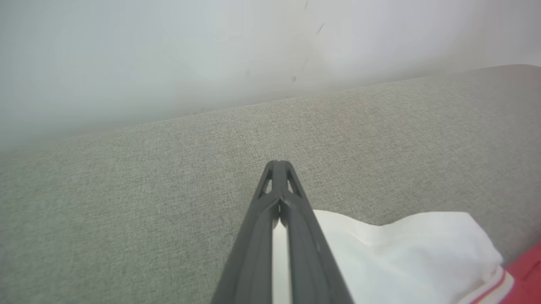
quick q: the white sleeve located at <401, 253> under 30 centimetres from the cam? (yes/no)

yes

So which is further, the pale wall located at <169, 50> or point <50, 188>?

the pale wall located at <169, 50>

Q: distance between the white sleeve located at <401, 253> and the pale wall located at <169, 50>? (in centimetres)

31.9 centimetres

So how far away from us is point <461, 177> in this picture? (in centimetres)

18.6 centimetres

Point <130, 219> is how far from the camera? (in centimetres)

13.5 centimetres

